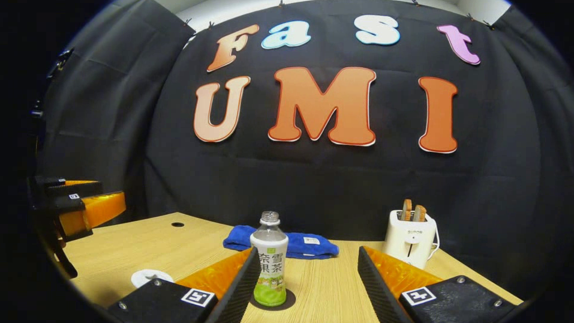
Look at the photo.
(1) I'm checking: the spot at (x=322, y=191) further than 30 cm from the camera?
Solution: Yep
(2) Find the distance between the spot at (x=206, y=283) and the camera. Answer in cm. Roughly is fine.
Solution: 8 cm
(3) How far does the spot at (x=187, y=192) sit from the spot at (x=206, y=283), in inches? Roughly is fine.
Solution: 30 in
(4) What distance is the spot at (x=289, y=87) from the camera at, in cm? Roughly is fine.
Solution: 59 cm
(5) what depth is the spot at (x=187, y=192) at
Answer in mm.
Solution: 725 mm
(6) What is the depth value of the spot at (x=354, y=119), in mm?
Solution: 516 mm
